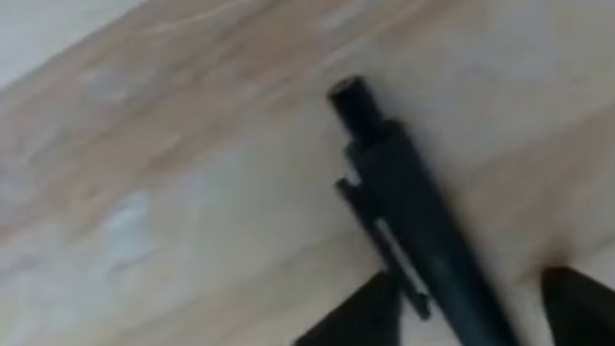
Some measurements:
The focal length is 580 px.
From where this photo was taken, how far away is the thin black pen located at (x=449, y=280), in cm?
7.1 centimetres.
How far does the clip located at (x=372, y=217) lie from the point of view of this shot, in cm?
6.9 centimetres.
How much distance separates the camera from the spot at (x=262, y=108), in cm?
6.5 centimetres.
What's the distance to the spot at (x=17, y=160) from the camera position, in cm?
7.6 centimetres.
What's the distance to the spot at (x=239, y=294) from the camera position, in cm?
7.9 centimetres.
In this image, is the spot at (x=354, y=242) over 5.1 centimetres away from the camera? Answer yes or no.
Yes.
